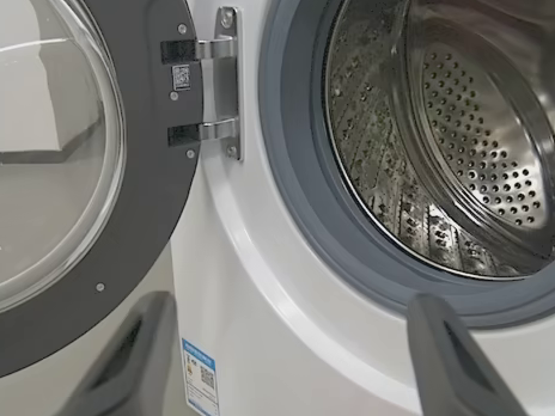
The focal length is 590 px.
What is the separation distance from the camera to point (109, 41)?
1.548 ft

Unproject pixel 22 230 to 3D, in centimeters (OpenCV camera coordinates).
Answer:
(-21.5, 1.8, 49.2)

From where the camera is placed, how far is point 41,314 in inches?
20.91

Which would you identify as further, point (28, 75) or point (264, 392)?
point (264, 392)

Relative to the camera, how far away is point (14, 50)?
0.43 meters

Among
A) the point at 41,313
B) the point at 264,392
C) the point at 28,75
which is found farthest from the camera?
the point at 264,392

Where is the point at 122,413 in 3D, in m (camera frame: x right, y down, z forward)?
(-0.021, 0.028, 0.079)

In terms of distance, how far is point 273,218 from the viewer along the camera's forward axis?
586mm

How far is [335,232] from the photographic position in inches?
21.40

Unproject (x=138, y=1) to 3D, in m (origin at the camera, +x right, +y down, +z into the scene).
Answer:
(-0.114, -0.168, 0.478)

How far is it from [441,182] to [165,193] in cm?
43.2

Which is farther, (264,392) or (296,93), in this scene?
(264,392)

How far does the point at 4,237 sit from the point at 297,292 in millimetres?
275

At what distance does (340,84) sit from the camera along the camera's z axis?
0.61 metres

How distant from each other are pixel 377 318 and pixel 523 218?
360 mm

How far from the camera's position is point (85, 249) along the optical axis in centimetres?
52.7

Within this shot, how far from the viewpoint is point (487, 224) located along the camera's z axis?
80.6 centimetres

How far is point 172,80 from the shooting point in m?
0.52

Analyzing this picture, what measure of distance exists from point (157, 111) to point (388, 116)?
14.68 inches

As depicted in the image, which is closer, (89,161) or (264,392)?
(89,161)

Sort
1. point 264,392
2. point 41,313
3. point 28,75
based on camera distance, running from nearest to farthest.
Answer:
point 28,75
point 41,313
point 264,392

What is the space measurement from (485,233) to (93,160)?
0.53 m

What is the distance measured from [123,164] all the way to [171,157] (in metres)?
0.05
